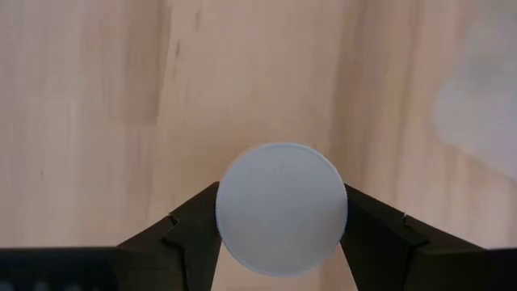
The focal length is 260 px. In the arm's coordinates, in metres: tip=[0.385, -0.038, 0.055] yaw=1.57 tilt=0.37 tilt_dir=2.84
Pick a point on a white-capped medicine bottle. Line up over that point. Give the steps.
White-capped medicine bottle: at (281, 208)
Spot straight below the gripper: (282, 191)
Error right in the picture ≈ -0.005 m
Error up in the picture ≈ -0.002 m
Picture right, in the arm's axes = (cos(yaw), sin(yaw)) = (cos(1.57), sin(1.57)) = (0.001, 1.000)
Picture up, in the arm's axes = (-sin(yaw), cos(yaw)) = (-1.000, 0.001)
Move = error right × picture right + error up × picture up = -0.005 × (0.001, 1.000) + (-0.002) × (-1.000, 0.001) = (0.002, -0.005) m
New position = tip + move = (0.385, -0.038) + (0.002, -0.005) = (0.387, -0.043) m
Distance to move = √(0.002² + (-0.005)²) = 0.005 m
Lined up before the move (within 0.02 m)? 0.005 < 0.02, so yes
